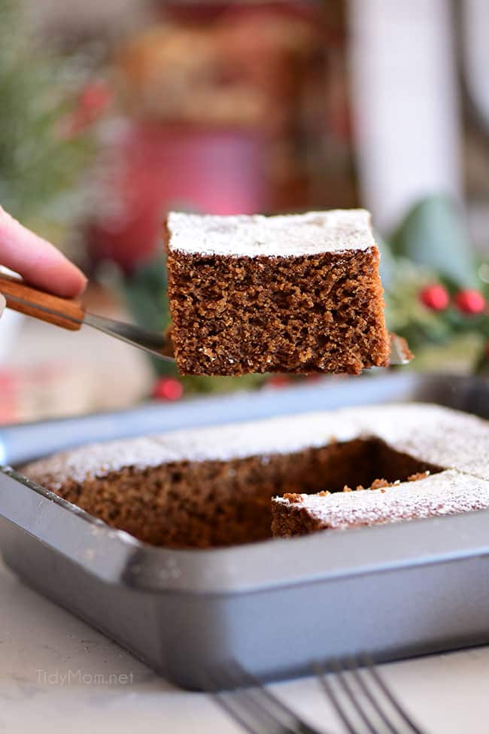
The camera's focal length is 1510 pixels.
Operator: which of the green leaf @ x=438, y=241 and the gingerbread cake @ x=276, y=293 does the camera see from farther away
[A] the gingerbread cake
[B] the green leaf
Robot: [B]
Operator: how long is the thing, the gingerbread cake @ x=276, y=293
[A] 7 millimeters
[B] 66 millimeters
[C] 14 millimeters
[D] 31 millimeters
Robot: [B]
